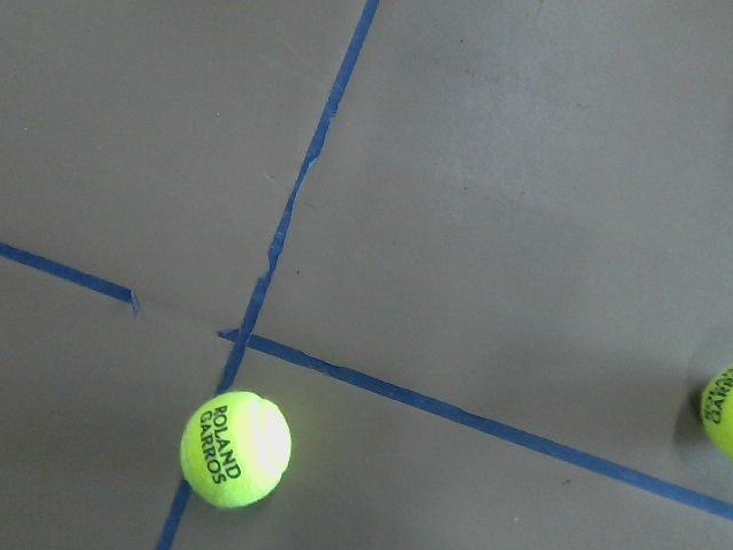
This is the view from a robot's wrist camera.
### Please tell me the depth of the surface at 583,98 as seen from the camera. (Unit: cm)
39.8 cm

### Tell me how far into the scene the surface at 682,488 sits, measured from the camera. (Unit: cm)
35.7 cm

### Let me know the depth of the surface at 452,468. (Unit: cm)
36.7 cm

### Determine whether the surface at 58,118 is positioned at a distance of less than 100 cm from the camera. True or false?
true

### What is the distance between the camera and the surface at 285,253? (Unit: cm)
39.4 cm

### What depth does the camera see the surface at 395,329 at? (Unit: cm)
38.2 cm

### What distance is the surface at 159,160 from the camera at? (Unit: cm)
41.0 cm

